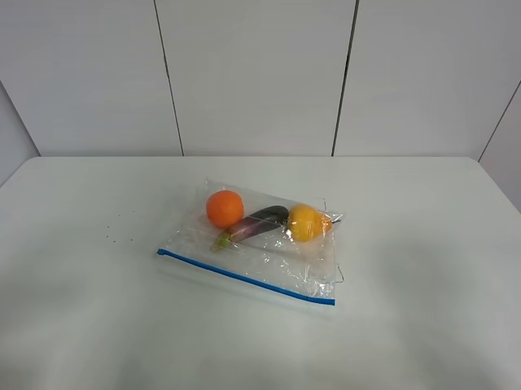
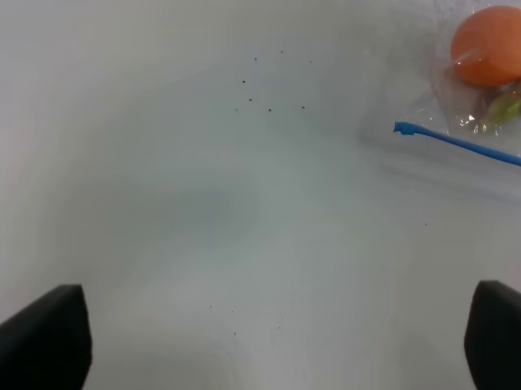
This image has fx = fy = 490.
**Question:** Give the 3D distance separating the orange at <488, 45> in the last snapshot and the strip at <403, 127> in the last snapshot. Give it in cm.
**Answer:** About 9.0 centimetres

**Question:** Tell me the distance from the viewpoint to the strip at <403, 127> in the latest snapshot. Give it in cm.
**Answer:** About 42.3 centimetres

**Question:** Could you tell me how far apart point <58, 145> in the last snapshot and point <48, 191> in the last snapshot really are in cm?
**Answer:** About 4.4 centimetres

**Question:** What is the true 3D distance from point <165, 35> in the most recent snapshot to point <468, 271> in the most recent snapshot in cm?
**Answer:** About 34.2 centimetres

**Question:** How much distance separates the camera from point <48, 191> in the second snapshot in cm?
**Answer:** About 42.1 centimetres

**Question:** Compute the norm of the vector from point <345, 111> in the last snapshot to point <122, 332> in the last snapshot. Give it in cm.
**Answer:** About 26.2 centimetres

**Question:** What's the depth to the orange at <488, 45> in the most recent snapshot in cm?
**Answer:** About 40.4 centimetres

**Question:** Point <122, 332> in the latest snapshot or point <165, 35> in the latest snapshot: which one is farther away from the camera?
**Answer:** Point <165, 35> in the latest snapshot

